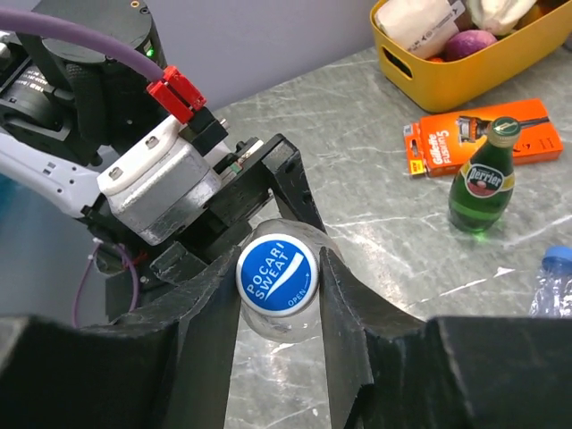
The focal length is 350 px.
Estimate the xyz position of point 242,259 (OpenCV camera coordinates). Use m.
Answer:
(-0.018, 0.017, 0.129)

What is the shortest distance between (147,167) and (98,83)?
0.200 feet

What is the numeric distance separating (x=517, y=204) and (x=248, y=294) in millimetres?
487

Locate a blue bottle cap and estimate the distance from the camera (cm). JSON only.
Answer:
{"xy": [277, 273], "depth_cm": 12.7}

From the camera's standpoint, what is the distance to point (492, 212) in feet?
1.377

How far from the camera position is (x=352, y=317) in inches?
2.99

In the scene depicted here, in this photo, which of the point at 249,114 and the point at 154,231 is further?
the point at 249,114

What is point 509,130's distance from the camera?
1.083 feet

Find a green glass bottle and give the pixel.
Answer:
(483, 183)

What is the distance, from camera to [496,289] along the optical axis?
0.440 meters

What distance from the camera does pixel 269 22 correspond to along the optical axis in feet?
2.156

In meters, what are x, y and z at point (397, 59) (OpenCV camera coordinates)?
(0.169, -0.247, 0.564)

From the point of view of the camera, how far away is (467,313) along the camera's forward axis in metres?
0.435

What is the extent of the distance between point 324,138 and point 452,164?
0.727ft

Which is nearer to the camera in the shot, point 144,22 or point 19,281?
point 144,22

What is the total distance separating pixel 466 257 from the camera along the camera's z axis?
46.8 centimetres

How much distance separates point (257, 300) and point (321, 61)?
0.722 metres

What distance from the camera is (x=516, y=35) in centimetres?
48.0

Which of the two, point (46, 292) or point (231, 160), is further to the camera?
point (46, 292)
